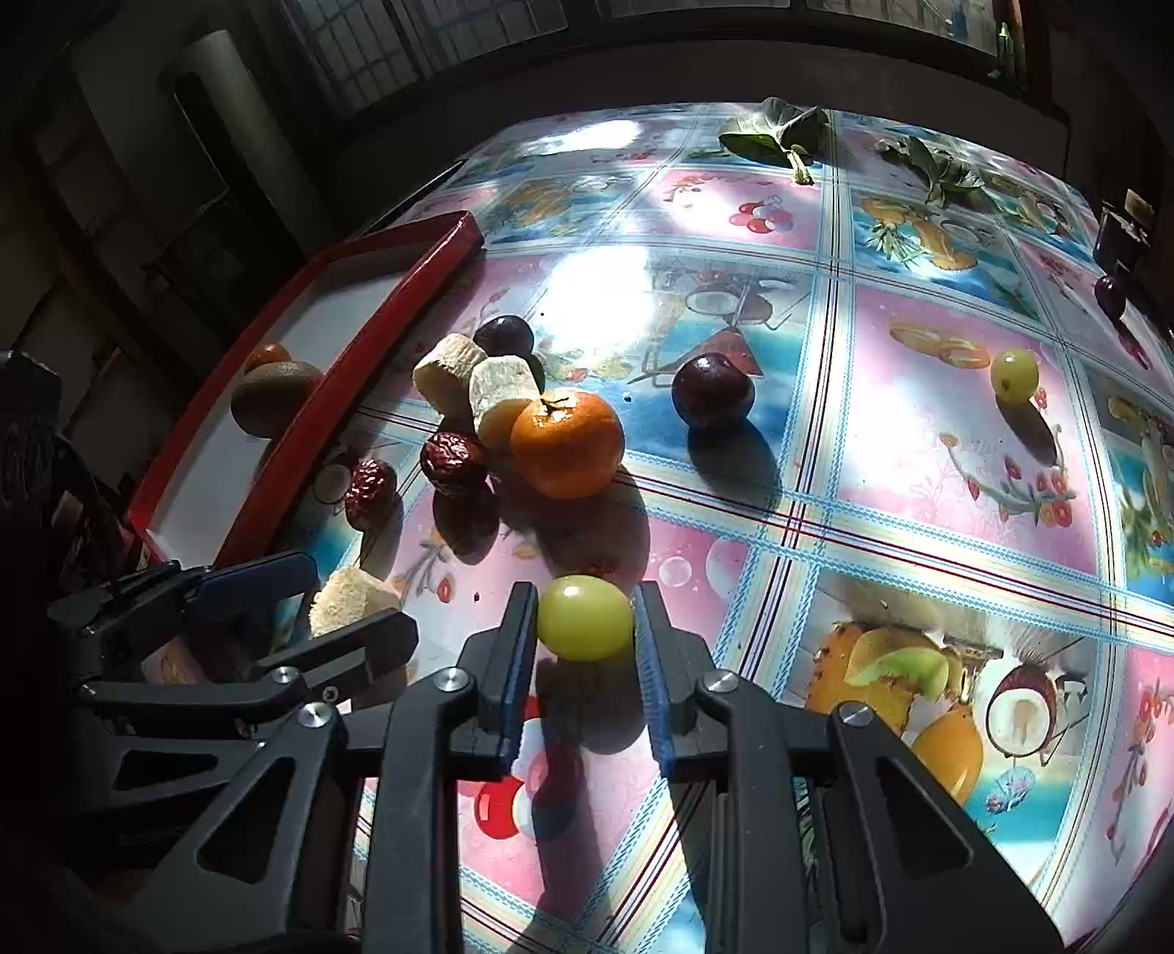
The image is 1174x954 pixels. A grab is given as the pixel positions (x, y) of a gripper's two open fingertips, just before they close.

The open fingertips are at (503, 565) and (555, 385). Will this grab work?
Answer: No

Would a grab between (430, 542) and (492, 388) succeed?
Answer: No

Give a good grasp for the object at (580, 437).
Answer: [[558, 569], [595, 382]]

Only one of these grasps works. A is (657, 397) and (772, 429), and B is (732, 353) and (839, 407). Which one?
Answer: A

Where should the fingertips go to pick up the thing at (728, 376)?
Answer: [[641, 412], [782, 409]]

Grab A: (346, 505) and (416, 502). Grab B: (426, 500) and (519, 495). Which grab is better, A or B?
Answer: A

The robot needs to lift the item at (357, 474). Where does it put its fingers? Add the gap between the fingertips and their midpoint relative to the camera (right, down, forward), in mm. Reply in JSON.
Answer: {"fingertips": [[354, 560], [404, 453]], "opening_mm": 50, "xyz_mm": [-81, 8, 167]}

